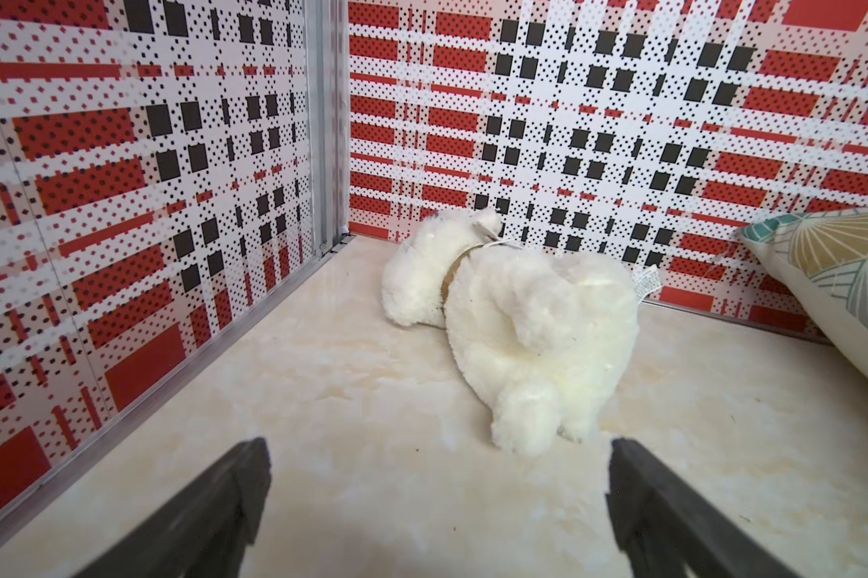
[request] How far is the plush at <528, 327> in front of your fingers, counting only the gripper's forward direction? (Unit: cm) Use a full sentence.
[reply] The remaining forward travel before the fingers are even with the plush at <528, 327> is 11.8 centimeters.
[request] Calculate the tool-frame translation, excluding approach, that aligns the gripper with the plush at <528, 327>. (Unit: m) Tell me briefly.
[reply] It's 0.058 meters to the right and 0.051 meters down.
